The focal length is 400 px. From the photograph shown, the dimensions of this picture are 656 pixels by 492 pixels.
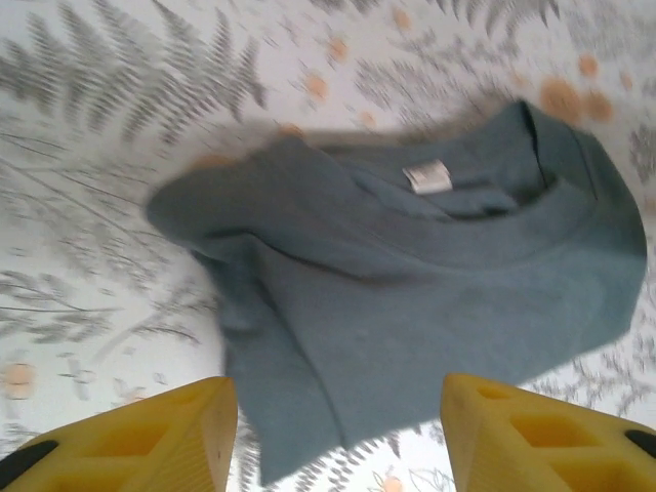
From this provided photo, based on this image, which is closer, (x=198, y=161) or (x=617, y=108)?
(x=198, y=161)

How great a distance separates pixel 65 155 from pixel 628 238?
32.6cm

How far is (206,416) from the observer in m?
0.074

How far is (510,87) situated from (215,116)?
235mm

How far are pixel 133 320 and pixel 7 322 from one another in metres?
0.058

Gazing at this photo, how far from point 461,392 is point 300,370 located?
0.120 m

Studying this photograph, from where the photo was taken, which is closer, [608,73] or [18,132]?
[18,132]

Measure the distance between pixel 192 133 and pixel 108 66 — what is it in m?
0.062

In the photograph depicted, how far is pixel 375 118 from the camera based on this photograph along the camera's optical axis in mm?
280

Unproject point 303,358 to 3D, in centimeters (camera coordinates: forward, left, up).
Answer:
(19.0, 1.3, -5.3)

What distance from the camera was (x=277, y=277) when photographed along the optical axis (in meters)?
0.184

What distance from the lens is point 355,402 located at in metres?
0.192

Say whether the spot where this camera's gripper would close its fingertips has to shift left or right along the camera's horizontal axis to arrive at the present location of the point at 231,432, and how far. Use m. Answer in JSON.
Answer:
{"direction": "left", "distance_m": 0.025}

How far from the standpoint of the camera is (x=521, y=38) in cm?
33.4

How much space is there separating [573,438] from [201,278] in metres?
0.199

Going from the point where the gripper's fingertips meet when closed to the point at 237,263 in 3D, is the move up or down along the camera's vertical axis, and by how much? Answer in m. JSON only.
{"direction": "up", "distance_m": 0.026}

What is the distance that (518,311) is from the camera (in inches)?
8.76

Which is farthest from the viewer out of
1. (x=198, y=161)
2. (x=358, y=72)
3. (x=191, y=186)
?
(x=358, y=72)

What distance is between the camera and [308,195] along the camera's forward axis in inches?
7.91

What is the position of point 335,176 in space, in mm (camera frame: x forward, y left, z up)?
(207, -2, 36)

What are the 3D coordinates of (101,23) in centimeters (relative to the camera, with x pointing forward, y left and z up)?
(23.7, 13.8, 13.4)

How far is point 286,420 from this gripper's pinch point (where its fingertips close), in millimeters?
105

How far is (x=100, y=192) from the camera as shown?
221 mm

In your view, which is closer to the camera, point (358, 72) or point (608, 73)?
point (358, 72)

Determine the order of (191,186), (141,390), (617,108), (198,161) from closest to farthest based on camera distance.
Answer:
(191,186), (141,390), (198,161), (617,108)

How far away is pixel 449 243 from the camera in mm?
213

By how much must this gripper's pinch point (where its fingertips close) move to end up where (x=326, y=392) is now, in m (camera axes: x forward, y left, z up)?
(0.094, 0.004, -0.034)
